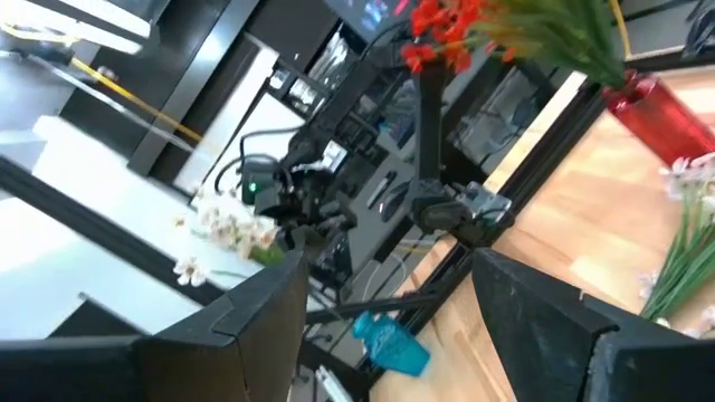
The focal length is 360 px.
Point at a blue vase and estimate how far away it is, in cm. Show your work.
Location: (398, 353)
Edges: (360, 316), (418, 375)
Size in the image = √((418 - 360)² + (375 - 316)²) = 83 px
Real size ≈ 13.9 cm
Distance from the camera = focal length × real size / size in the image = 360 × 13.9 / 83 = 60.3 cm
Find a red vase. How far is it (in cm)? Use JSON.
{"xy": [644, 105], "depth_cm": 37.6}
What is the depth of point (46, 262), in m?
2.605
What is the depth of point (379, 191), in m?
1.252
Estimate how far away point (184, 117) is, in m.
3.179
